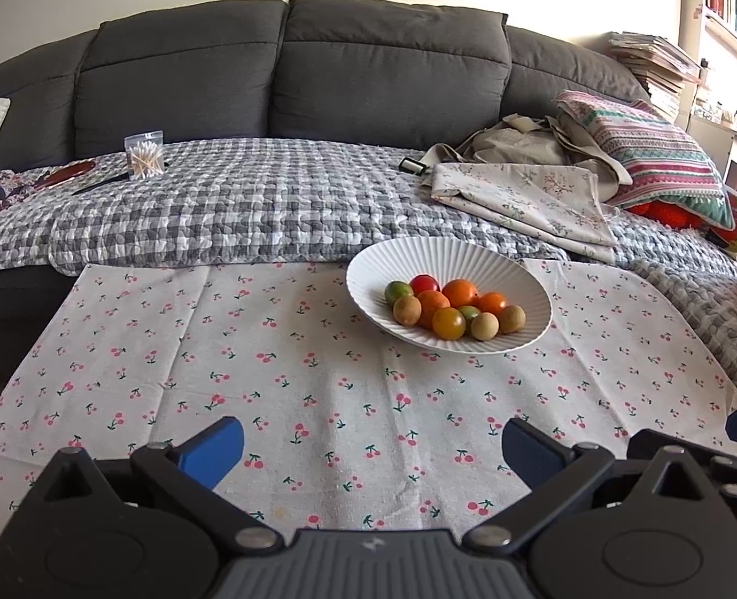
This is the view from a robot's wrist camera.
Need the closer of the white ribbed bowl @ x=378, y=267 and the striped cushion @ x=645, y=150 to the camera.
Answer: The white ribbed bowl.
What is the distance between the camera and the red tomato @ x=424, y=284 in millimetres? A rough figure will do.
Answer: 402 mm.
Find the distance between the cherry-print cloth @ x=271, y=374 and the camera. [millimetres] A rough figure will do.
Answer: 334 mm.
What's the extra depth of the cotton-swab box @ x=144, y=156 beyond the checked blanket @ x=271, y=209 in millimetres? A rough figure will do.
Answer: 77 mm.
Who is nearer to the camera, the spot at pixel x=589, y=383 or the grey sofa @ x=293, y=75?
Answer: The spot at pixel x=589, y=383.
